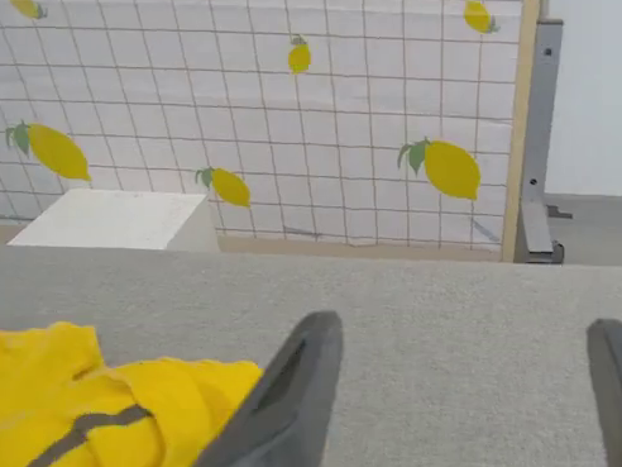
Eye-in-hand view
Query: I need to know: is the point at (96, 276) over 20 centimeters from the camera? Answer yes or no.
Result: yes
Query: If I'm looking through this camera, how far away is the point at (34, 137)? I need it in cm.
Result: 101.8 centimeters
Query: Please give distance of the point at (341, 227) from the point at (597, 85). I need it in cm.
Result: 46.5 centimeters
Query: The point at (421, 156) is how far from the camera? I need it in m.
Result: 0.881 meters
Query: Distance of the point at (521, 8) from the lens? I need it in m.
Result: 0.746 meters
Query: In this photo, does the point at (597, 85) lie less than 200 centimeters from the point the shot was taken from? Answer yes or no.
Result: yes
